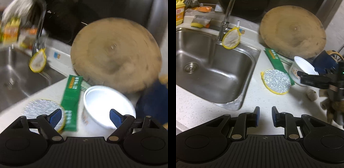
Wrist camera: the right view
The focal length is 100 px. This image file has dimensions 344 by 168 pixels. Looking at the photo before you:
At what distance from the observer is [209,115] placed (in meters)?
0.191

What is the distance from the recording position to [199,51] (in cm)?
52.9

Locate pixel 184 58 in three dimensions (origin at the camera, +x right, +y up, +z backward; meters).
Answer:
(-0.550, 0.183, -0.519)

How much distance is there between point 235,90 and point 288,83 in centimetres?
28.8

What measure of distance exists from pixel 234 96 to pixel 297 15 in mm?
569

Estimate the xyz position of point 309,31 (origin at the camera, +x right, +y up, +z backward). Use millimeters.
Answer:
(277, 300, -441)

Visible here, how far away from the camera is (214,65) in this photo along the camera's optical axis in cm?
54.8

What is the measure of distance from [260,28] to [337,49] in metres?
0.558

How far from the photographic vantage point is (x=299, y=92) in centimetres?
38.1

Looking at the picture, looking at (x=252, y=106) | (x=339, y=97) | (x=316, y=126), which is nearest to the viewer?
(x=316, y=126)

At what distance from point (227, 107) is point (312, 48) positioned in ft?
1.740

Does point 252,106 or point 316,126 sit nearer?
point 316,126

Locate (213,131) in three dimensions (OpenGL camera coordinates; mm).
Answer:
(-37, -36, -62)

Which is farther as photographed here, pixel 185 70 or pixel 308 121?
pixel 185 70

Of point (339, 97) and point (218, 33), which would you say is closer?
point (339, 97)

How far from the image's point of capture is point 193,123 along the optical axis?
0.163 meters

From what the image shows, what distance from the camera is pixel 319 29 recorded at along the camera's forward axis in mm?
418

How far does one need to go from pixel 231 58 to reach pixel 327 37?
0.624 m

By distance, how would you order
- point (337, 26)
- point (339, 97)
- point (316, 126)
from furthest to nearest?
point (337, 26) → point (339, 97) → point (316, 126)

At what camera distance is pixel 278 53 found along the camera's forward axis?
1.736 feet

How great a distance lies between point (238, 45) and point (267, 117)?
1.363ft

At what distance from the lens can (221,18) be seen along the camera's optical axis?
1.606 feet

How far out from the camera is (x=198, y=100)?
203mm
